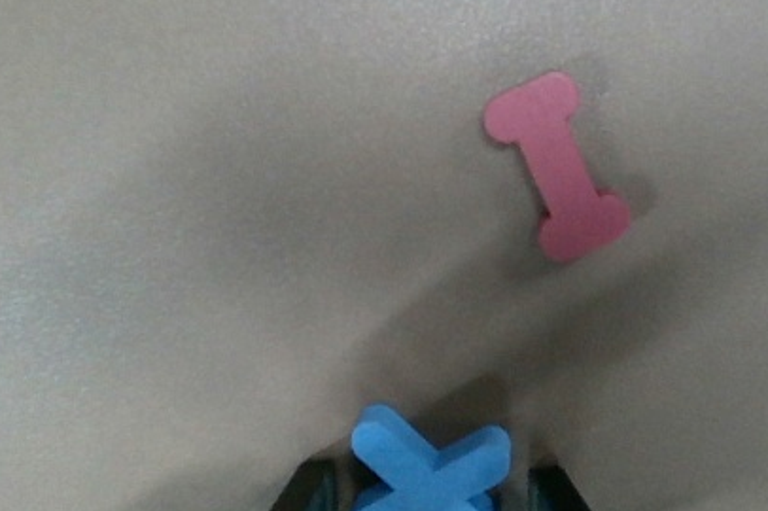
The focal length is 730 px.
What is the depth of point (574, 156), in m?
0.13
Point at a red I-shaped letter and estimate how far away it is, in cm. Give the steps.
Position in the image: (558, 167)
Endpoints: (520, 86), (597, 248)
Apparent size = √((597 - 520)² + (248 - 86)²) = 179 px
Actual size ≈ 3.2 cm
Distance = focal length × actual size / apparent size = 730 × 3.2 / 179 = 13.1 cm
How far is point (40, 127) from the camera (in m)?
0.14
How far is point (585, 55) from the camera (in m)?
0.13
